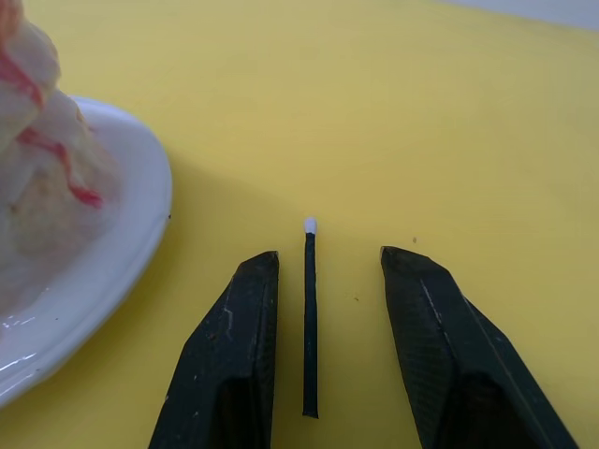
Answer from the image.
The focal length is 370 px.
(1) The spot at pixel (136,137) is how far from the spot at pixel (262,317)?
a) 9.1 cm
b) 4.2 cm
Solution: a
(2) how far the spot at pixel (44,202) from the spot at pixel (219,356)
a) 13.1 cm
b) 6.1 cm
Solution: b
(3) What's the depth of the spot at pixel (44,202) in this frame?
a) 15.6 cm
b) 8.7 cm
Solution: b
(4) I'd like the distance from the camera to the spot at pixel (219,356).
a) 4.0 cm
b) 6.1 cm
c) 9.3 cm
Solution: b
